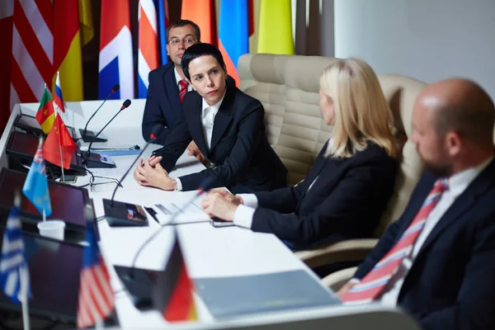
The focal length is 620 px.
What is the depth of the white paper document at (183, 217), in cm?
224.0
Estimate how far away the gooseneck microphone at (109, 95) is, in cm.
373.2
